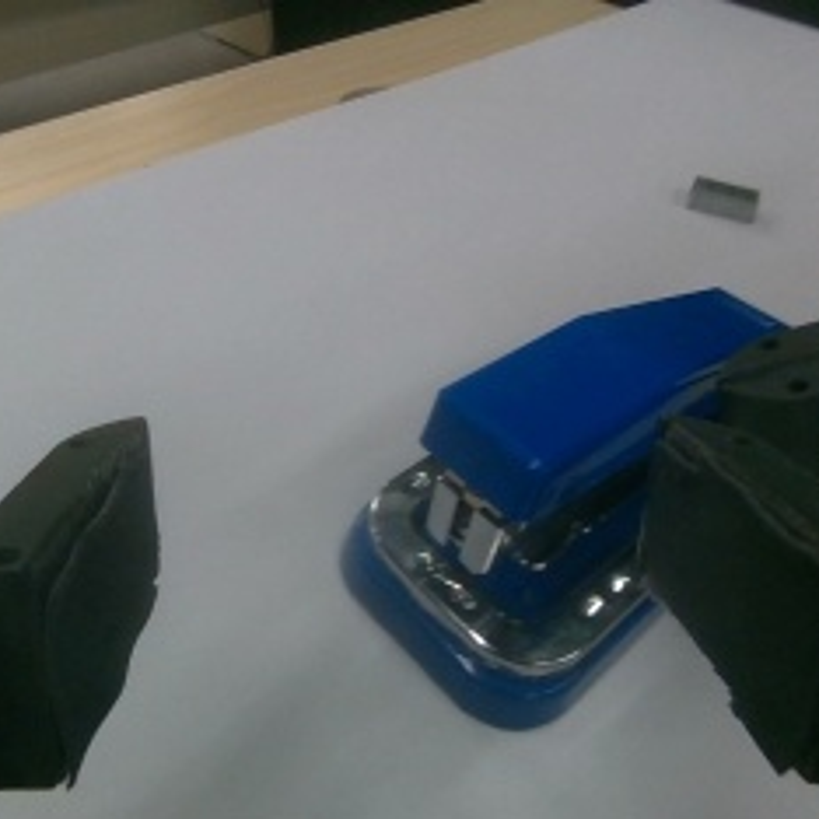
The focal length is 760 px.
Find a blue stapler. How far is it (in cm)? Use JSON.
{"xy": [488, 565], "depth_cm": 13.9}
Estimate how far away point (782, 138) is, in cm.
33.5
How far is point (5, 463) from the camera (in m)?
0.19
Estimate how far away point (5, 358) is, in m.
0.21
